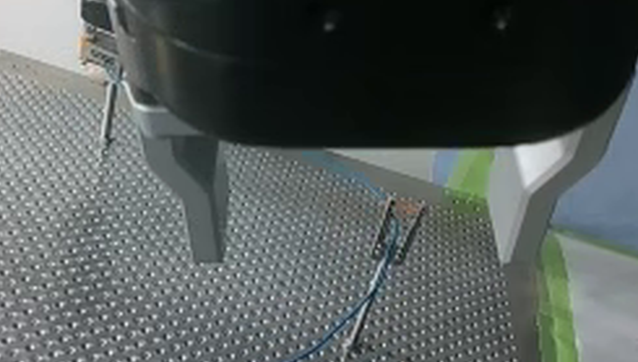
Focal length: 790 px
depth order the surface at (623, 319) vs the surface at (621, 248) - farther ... the surface at (621, 248)
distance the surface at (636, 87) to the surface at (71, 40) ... 106 centimetres
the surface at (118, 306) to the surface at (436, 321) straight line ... 33 centimetres
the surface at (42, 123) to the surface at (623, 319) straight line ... 74 centimetres
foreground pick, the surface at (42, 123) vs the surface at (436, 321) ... the surface at (436, 321)
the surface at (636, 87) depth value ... 143 centimetres
